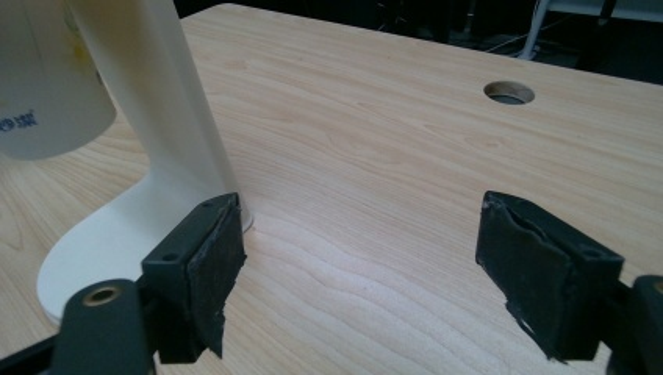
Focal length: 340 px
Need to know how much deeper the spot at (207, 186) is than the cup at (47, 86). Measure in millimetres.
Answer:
82 millimetres.
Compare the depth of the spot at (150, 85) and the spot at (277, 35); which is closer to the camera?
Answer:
The spot at (150, 85).
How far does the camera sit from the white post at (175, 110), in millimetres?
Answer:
184 millimetres.
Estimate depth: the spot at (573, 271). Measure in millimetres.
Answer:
65 millimetres.
